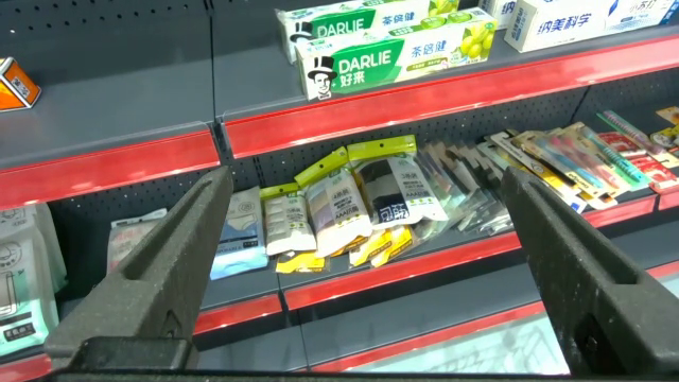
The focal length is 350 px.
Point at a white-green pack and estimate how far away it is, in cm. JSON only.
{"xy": [350, 63], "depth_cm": 36.1}
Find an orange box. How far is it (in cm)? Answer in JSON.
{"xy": [19, 91], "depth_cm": 39.5}
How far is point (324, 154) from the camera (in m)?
0.82
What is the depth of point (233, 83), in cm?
41.9
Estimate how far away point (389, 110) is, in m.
0.40
